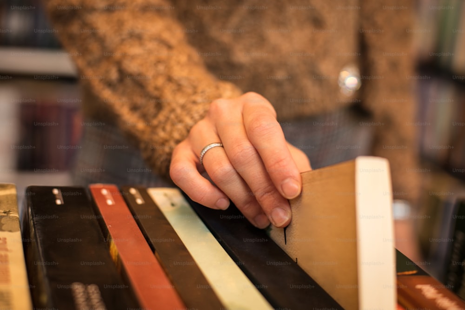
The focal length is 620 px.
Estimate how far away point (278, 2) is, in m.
0.484
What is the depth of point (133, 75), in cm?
40.6
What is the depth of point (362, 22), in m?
0.598
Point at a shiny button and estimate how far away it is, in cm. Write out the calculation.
Location: (349, 79)
Edge pixels: (348, 95), (351, 64)
Apparent size = sqrt((351 - 348)**2 + (95 - 64)**2) = 31 px
True size ~ 2.8 cm
Depth = focal length * true size / apparent size = 620 * 2.8 / 31 = 56.0 cm
